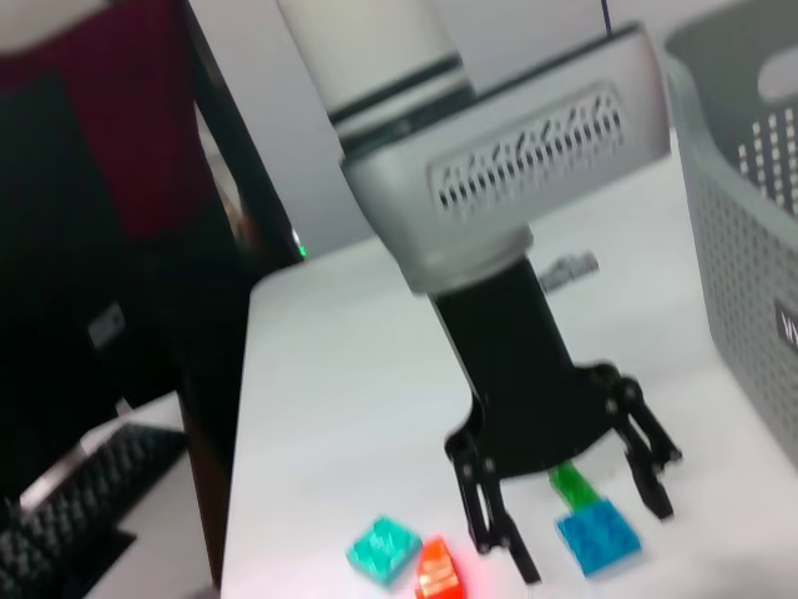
Can I get the width of the small green studded plastic block seen at (387, 548) in inches? -> 1.2 in
The teal block seen at (596, 533) width in inches? -> 1.1 in
Please report the distance between the lens and the small green studded plastic block seen at (387, 548). Measure in inches. -> 15.9 in
Find the distance between the teal block seen at (596, 533) and the camera. Measure in inches. -> 14.7 in
Estimate how far the small green studded plastic block seen at (387, 548) lies from the teal block seen at (596, 533) in the physical scene. Measure in inches. -> 4.3 in
